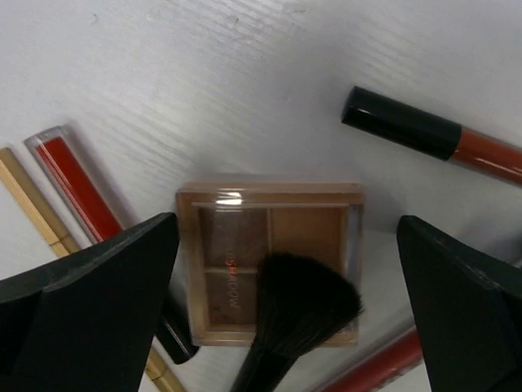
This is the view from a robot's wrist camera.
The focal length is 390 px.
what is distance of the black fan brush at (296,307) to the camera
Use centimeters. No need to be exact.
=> Maybe 14 centimeters.
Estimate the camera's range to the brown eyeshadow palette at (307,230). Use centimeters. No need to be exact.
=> Looks like 14 centimeters.
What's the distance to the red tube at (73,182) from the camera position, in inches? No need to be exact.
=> 5 inches or so.
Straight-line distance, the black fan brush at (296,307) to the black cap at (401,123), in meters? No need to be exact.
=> My estimate is 0.07 meters.
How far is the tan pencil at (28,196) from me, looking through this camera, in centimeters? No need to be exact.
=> Approximately 14 centimeters.
